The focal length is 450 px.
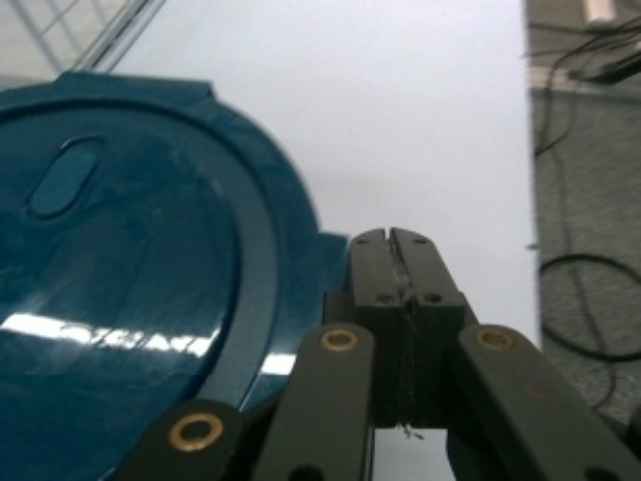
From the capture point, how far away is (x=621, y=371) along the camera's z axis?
798 mm

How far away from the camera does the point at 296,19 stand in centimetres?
27.4

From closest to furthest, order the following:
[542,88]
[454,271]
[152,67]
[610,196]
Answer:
[454,271] < [152,67] < [610,196] < [542,88]

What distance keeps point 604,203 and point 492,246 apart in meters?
1.009

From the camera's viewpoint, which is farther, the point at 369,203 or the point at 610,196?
the point at 610,196

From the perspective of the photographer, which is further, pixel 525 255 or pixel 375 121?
pixel 375 121

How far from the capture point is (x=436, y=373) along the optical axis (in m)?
0.080

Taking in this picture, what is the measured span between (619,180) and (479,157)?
3.424ft

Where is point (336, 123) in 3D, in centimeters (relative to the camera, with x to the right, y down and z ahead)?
(0.8, -5.8, 22.5)

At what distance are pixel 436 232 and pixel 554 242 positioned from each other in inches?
35.45

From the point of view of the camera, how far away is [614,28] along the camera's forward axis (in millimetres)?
1236

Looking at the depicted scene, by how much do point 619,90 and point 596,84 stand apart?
0.205 ft

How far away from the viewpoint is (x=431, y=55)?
9.83 inches

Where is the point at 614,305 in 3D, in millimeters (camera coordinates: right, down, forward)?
(593, 130, 868)

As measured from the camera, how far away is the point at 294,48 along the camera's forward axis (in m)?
0.259

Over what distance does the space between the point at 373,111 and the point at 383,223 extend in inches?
2.73

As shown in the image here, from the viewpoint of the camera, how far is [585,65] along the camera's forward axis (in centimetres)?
123.0

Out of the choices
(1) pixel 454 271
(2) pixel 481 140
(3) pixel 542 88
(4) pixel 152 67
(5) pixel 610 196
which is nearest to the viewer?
(1) pixel 454 271

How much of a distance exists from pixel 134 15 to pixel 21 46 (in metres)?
0.063

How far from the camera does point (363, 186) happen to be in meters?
0.202

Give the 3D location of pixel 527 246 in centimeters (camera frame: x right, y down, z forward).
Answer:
(8.5, 0.3, 18.0)

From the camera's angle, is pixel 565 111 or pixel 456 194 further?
pixel 565 111

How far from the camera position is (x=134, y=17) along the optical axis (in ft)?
0.905
